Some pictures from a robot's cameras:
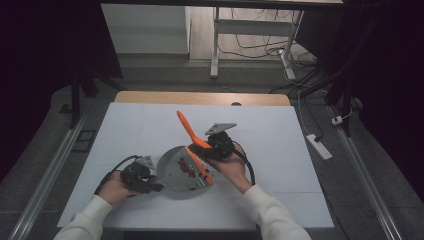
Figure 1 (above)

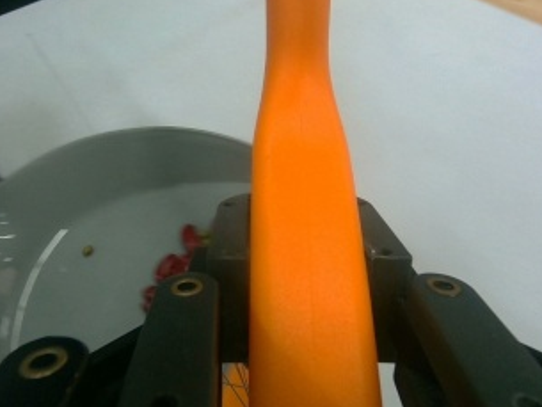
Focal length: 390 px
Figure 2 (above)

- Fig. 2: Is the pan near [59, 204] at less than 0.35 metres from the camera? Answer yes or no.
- Yes
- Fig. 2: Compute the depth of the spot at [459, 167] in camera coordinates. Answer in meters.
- 0.216 metres from the camera.
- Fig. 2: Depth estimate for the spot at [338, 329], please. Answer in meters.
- 0.068 metres from the camera.
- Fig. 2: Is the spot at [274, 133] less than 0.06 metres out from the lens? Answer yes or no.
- No
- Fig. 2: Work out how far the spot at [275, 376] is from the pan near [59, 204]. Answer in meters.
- Roughly 0.189 metres in a straight line.
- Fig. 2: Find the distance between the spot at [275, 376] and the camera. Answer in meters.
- Approximately 0.065 metres.
